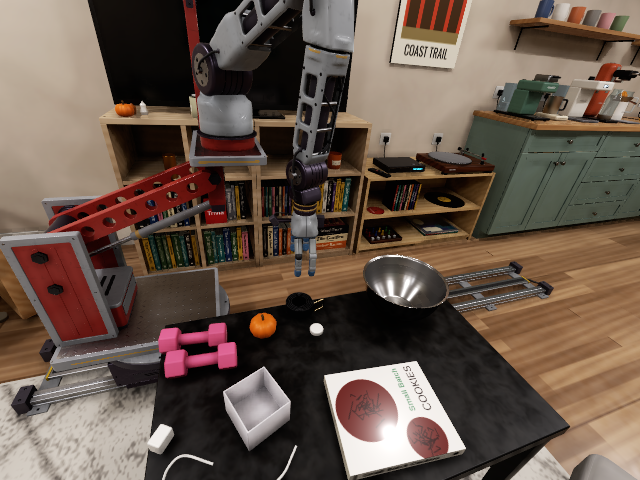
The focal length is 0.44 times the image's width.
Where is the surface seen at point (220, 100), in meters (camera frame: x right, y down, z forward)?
(-0.272, -0.382, 0.814)

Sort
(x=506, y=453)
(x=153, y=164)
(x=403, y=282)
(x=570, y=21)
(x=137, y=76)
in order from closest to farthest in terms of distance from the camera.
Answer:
(x=506, y=453) < (x=403, y=282) < (x=137, y=76) < (x=153, y=164) < (x=570, y=21)

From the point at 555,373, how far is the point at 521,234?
1489mm

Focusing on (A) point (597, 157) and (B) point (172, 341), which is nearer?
(B) point (172, 341)

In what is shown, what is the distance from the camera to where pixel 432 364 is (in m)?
0.803

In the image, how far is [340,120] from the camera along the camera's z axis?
1.614 meters

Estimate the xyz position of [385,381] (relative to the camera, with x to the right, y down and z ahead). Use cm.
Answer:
(15.9, 34.4, 72.2)

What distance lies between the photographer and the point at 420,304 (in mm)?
976

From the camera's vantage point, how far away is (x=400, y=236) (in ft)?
7.147

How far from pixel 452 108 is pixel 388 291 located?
181.5 cm

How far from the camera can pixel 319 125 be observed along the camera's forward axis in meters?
0.621

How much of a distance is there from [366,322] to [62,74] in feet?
5.984

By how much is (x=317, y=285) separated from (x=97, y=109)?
1501 millimetres

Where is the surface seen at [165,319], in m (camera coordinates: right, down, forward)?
(-0.563, 0.289, 1.083)

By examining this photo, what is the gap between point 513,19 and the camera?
2.013 meters

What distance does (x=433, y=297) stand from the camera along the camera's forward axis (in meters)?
0.953

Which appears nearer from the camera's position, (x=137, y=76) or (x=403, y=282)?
(x=403, y=282)

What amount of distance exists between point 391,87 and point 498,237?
1.477m

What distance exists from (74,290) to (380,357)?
907 millimetres

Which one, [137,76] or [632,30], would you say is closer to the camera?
[137,76]

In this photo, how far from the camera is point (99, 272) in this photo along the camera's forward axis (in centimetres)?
109.6

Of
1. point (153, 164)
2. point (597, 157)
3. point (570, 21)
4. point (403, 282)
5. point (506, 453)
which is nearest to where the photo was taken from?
point (506, 453)

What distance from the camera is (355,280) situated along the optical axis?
5.951ft
